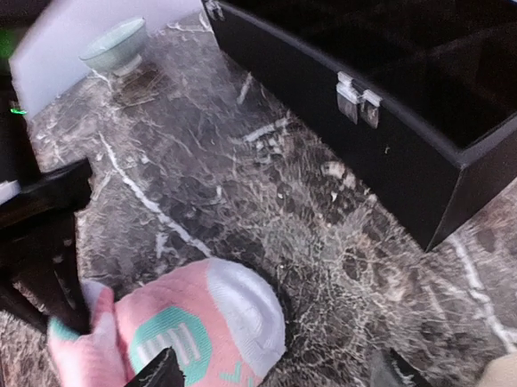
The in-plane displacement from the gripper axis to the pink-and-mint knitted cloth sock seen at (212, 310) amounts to 0.034 m left and 0.023 m down.
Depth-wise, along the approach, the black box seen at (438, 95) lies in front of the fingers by 0.121 m.
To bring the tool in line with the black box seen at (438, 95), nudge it right.
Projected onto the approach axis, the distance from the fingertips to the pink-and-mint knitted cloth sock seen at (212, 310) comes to 0.052 m.
